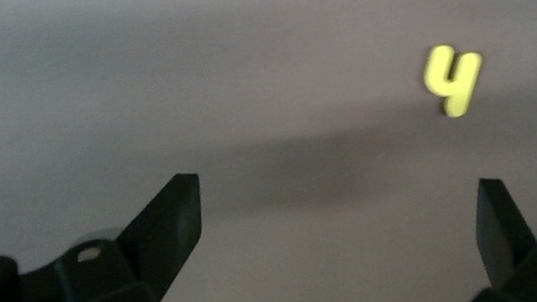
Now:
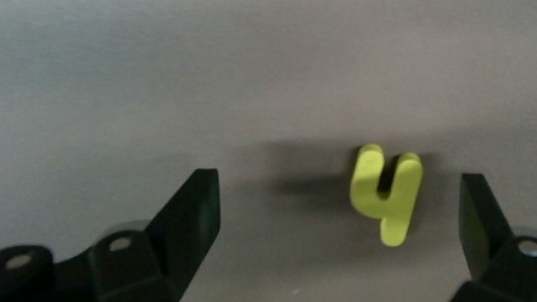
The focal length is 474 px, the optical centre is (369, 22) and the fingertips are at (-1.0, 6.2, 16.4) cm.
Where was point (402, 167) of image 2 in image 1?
[462, 58]
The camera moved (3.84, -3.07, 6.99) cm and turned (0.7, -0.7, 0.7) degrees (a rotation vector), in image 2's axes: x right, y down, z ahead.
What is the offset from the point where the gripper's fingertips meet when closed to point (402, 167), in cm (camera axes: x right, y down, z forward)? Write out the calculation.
Match in image 1: (462, 58)
Lens distortion: small
Corrected for the turn = (462, 58) rotated by (-0.7, 0.7, -0.7) degrees = (469, 63)
Disparity in y = 63 - 167 = -104 px
Pixels from centre = 63 - 22 = 41 px
Depth = (focal length * move down - pixels from centre * move ahead) / disparity = (474 * (-3.07) - 41 * 6.99) / (-104) = (-1455.18 - 286.59) / (-104) = -1741.77 / (-104) = 16.7 cm
Right of the camera = (x - centre x) * depth / focal length = (402 - 369) * 16.7 / 474 = 1.2 cm
Down from the camera = (y - centre y) * depth / focal length = (167 - 22) * 16.7 / 474 = 5.1 cm
Offset = (right, down, depth) - fingertips = (1.2, 5.1, 16.7) - (-1.0, 6.2, 16.4) = (2.2, -1.1, 0.3) cm
Between the fingers? maybe
